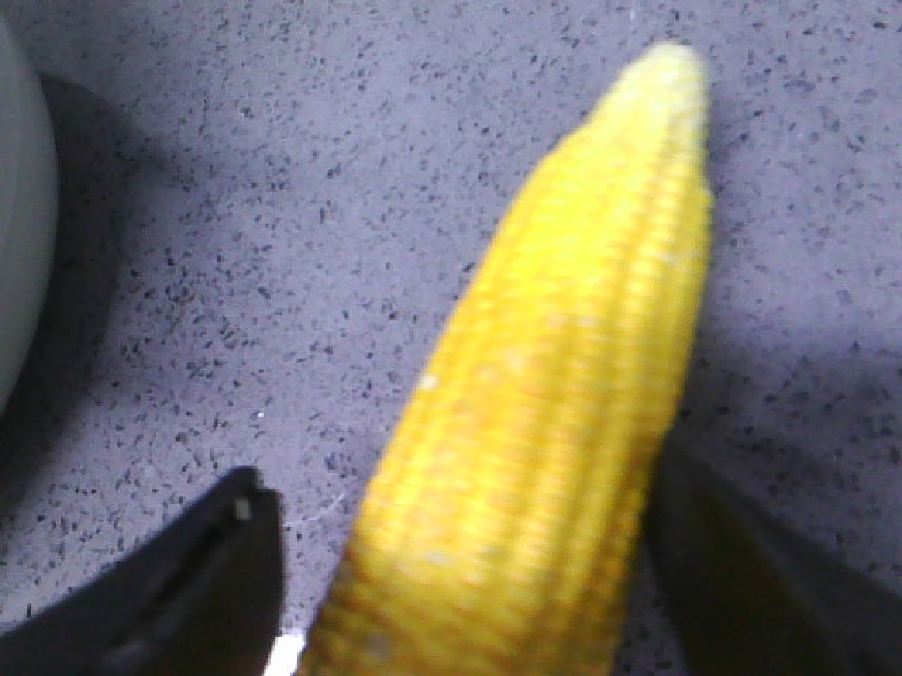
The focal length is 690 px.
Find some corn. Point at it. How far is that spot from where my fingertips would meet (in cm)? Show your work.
Where the fingertips would meet: at (464, 512), depth ≈ 11.7 cm
Corn: at (486, 562), depth ≈ 10.7 cm
Forward = object depth - fingertip depth = 10.7 - 11.7 = -1.0 cm
Right of the fingertips ≈ 0.3 cm
Down from the fingertips ≈ 0.5 cm
Total distance = √(forward² + right² + down²) = √((-1.0)² + 0.3² + 0.5²) = 1.2 cm
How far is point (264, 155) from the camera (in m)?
0.205
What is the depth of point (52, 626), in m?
0.071
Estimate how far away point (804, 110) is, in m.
0.171
